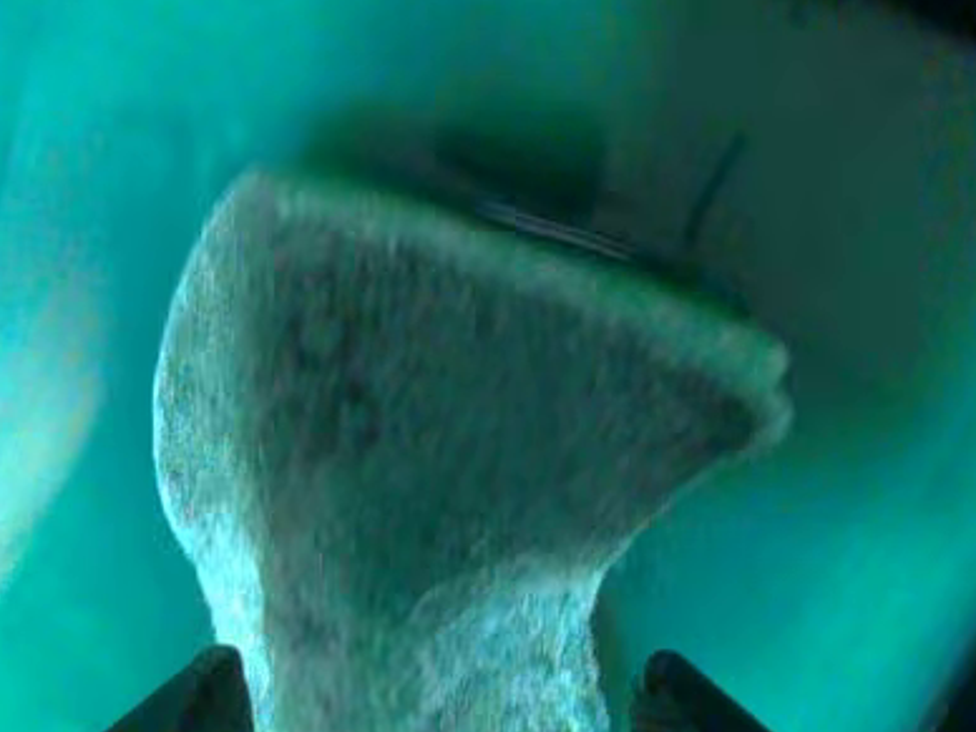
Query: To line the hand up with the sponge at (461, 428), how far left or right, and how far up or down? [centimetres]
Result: Right by 0.3 cm, then up by 2.9 cm
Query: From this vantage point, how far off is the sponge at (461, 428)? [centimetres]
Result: 9.2 cm
